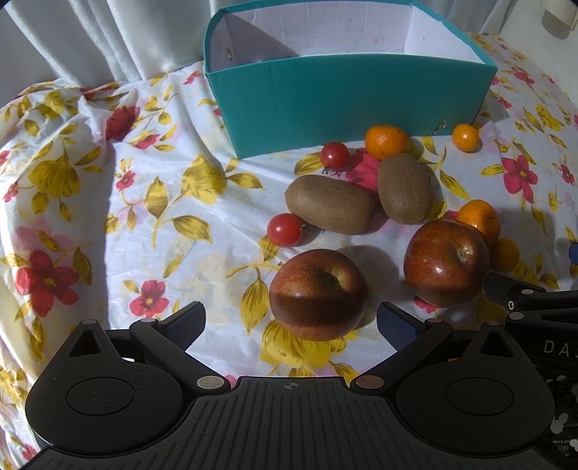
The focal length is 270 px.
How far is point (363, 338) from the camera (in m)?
0.193
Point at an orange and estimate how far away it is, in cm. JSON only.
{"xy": [384, 141], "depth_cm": 22.5}
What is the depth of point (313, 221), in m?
0.217
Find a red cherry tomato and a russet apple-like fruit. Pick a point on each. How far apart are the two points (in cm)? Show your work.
Red cherry tomato: at (284, 229), depth ≈ 21.2 cm
Russet apple-like fruit: at (318, 293), depth ≈ 15.9 cm
Offset in the image plane ≈ 4.5 cm
Depth offset = 21.2 − 15.9 = 5.3 cm
Total distance = √(offset in the image plane² + depth offset²) = √(4.5² + 5.3²) = 7.0 cm
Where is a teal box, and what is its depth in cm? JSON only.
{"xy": [298, 74], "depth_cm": 18.5}
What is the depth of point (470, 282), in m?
0.155
